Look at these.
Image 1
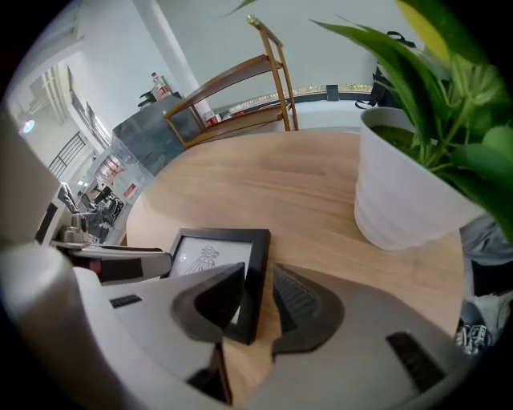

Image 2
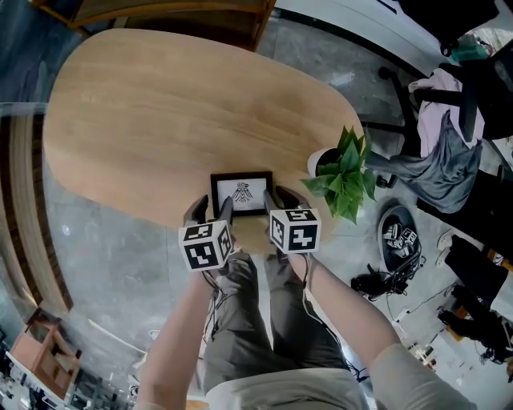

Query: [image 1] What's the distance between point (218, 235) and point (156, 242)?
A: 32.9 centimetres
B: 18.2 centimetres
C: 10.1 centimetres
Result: B
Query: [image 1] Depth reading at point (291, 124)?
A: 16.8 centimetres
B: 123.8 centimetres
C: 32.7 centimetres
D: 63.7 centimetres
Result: D
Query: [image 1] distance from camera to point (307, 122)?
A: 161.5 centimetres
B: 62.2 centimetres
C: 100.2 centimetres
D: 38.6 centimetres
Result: B
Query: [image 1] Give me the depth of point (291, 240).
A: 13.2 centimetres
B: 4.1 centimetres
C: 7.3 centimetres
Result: A
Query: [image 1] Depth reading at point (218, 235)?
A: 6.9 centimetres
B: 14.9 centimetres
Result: B
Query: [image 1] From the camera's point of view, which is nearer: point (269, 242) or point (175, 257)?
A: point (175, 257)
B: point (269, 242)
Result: B
